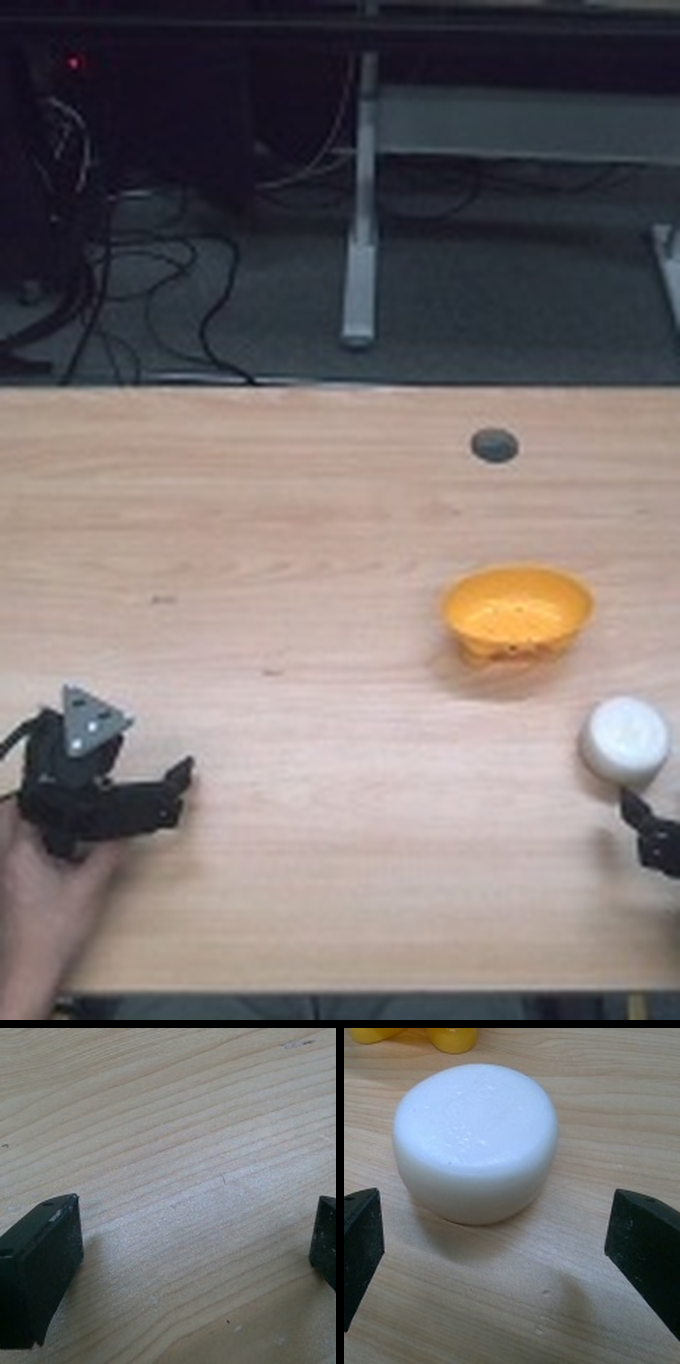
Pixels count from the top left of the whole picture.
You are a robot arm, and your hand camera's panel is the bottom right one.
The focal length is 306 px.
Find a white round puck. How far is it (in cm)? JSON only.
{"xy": [475, 1139], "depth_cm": 10.7}
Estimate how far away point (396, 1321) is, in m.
0.111
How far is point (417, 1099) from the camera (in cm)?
11.9
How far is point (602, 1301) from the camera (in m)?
0.112
